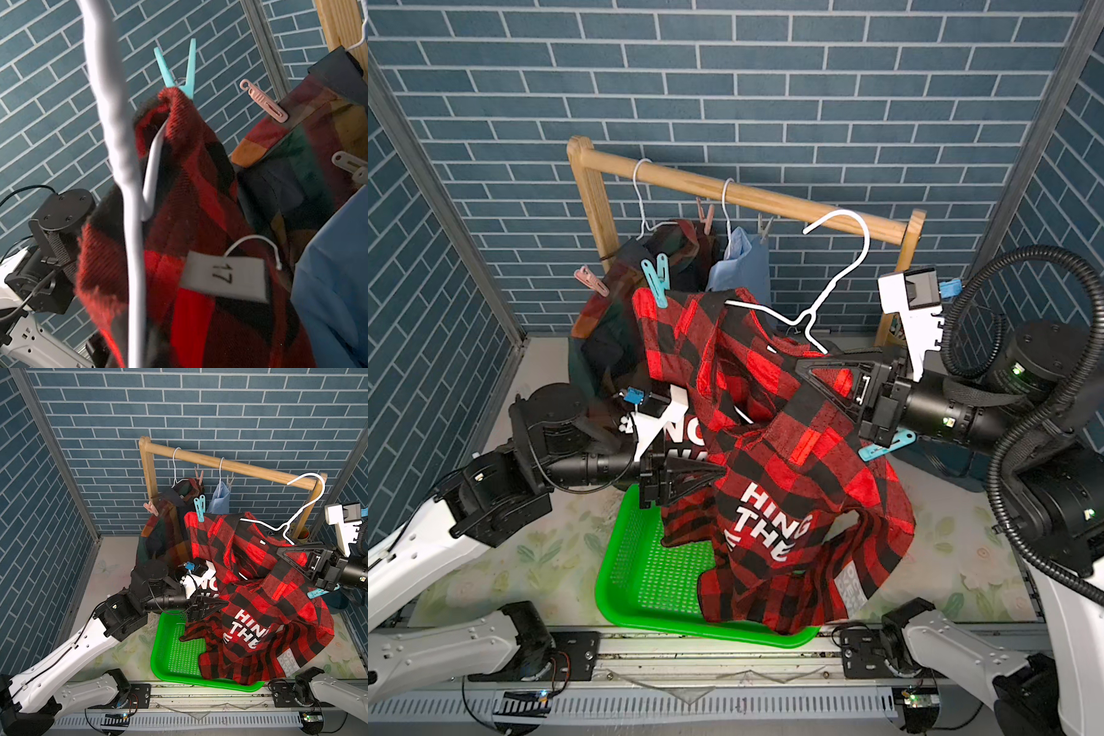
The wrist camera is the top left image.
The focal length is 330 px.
1. So how much further back is point x=307, y=45 than the grey clothespin at x=364, y=171, then, in mm? Reply in plain English.
536 mm behind.
2. Find the distance between point x=307, y=45 and the grey clothespin at x=364, y=171. Answer in mm. Reply in plain English.
It comes to 629 mm.
3. If you measured from the camera, would point x=126, y=257 or point x=339, y=17 be closer? Reply in plain English.
Point x=126, y=257 is the nearer one.
4. In terms of distance from the camera, does point x=1, y=341 exceed point x=41, y=76? (Y/N)
N
5. Which one is farther, camera-wise: point x=211, y=19 or point x=312, y=92? Reply in plain English.
Point x=211, y=19 sits farther back.
